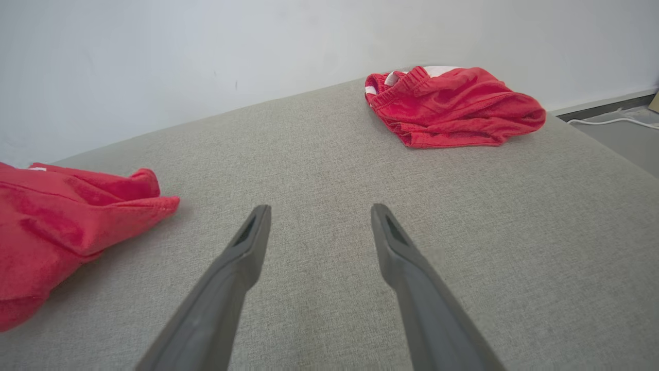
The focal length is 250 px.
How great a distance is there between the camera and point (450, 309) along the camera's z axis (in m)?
0.063

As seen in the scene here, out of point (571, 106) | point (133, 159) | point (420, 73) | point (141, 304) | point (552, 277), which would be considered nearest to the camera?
point (552, 277)

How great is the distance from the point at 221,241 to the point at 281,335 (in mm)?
92

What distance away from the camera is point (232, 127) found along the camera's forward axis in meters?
0.359

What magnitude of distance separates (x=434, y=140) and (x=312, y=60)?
401mm

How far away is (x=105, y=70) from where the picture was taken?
1.623ft

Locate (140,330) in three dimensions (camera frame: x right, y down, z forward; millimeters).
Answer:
(-132, 102, 171)

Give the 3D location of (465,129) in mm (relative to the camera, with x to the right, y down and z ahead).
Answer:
(135, -54, 248)

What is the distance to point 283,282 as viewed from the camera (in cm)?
18.0

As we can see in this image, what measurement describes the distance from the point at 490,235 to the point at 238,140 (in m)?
0.287

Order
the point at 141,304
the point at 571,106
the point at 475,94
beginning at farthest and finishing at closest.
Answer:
the point at 571,106 → the point at 475,94 → the point at 141,304

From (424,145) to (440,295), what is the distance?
8.02 inches

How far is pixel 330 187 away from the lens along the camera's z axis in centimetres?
23.3

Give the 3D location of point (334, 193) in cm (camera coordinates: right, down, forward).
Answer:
(0.5, 0.8, 22.8)

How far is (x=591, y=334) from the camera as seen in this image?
0.131 m

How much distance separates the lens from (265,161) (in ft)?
0.907

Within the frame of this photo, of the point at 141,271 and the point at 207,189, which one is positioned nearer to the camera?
the point at 141,271

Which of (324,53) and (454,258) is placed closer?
(454,258)

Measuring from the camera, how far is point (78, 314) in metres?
0.183

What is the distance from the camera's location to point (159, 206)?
0.212 m

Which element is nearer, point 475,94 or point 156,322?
point 156,322

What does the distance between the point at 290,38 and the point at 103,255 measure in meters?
0.486

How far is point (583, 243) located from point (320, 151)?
22.7 cm
